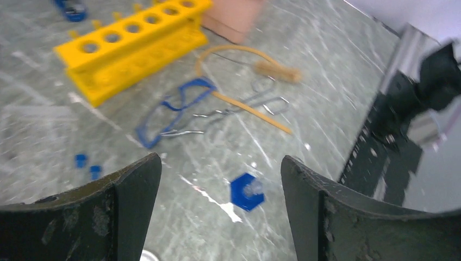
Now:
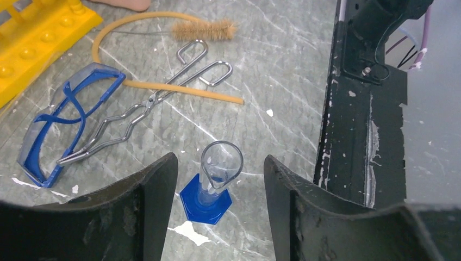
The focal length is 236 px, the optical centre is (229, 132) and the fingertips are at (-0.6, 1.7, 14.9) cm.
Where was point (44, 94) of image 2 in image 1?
[158, 84]
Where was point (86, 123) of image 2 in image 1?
[180, 113]
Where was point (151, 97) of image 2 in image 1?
[227, 108]
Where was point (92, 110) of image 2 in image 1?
[188, 105]
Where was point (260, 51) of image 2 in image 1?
[313, 98]
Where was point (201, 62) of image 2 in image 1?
[269, 94]
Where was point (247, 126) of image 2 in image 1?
[288, 151]
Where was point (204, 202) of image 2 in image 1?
[245, 194]
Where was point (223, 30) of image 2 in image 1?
[290, 75]
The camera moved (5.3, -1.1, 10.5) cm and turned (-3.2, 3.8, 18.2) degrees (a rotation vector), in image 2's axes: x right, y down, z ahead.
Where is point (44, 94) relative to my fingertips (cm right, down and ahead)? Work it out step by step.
Match in image 1: (158, 84)
Lens distortion: small
With the camera's turn undone = (158, 84) rotated by (3.2, -3.8, -18.2) degrees = (126, 97)
Parallax in x = 126 − 44 = 82 px
Pixels from centre = 126 − 229 = -103 px
Depth = (focal length × move right − pixels from centre × move ahead) / parallax = (236 × 5.3 − (-103) × 10.5) / 82 = (1250.8 − (-1081.5)) / 82 = 2332.3 / 82 = 28.4 cm
Right of the camera ≈ -22.7 cm
Down from the camera ≈ -4.6 cm
Offset = (right, down, depth) − fingertips = (-22.7, -4.6, 28.4) − (-0.6, 1.7, 14.9) = (-22.1, -6.3, 13.5) cm
Between the fingers? no
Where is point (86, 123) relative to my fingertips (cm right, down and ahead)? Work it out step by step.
Match in image 1: (180, 113)
Lens distortion: small
With the camera's turn undone = (180, 113) rotated by (3.2, -3.8, -18.2) degrees = (158, 119)
Parallax in x = 158 − 86 = 72 px
Pixels from centre = 158 − 229 = -71 px
Depth = (focal length × move right − pixels from centre × move ahead) / parallax = (236 × 5.3 − (-71) × 10.5) / 72 = (1250.8 − (-745.5)) / 72 = 1996.3 / 72 = 27.7 cm
Right of the camera ≈ -17.1 cm
Down from the camera ≈ -1.0 cm
Offset = (right, down, depth) − fingertips = (-17.1, -1.0, 27.7) − (-0.6, 1.7, 14.9) = (-16.5, -2.7, 12.8) cm
Between the fingers? no
